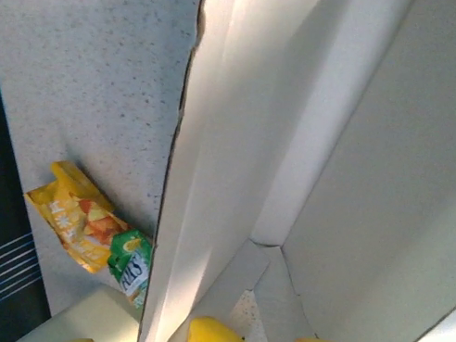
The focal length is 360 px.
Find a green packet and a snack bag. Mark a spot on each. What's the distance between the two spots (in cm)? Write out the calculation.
Green packet: pixel (128, 261), depth ≈ 39.0 cm
Snack bag: pixel (70, 203), depth ≈ 39.9 cm
Difference across the image ≈ 9.1 cm
Depth difference = 39.9 - 39.0 = 0.9 cm
Straight-line distance = sqrt(difference across the image^2 + depth difference^2) = sqrt(9.1^2 + 0.9^2) = 9.1 cm
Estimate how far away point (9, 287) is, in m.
0.643
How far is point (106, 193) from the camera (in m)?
0.401
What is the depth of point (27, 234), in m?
0.618
